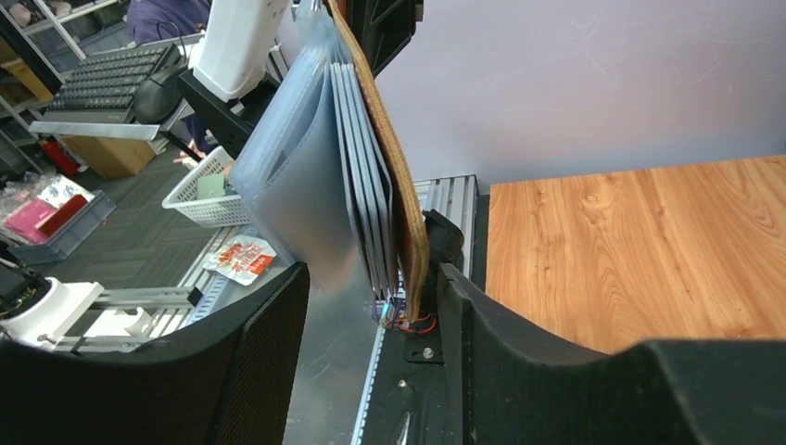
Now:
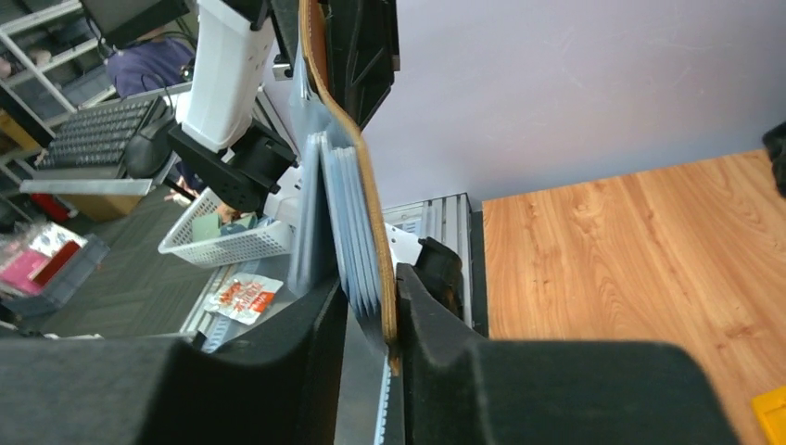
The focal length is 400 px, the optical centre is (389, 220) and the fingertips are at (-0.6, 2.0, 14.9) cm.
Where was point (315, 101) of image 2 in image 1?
[323, 13]
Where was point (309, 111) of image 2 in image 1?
[315, 23]
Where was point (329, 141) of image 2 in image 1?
[329, 55]
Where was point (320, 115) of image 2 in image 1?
[325, 28]
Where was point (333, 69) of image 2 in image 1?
[352, 4]
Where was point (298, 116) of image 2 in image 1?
[304, 28]
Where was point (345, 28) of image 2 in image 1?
out of view
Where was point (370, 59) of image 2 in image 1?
[392, 2]
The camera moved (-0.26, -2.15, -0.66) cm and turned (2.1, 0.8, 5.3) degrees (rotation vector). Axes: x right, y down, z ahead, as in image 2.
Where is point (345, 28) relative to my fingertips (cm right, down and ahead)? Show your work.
In image 1: out of view, so can't triangulate
Depth ≈ 18.9 cm
Right of the camera = (x - centre x) * depth / focal length = (345 - 389) * 18.9 / 400 = -2.1 cm
Down from the camera = (y - centre y) * depth / focal length = (28 - 220) * 18.9 / 400 = -9.1 cm
Offset = (right, down, depth) - fingertips = (-2.1, -9.1, 18.9) - (-0.6, 2.0, 14.9) = (-1.5, -11.1, 4.0) cm
Between the fingers? no
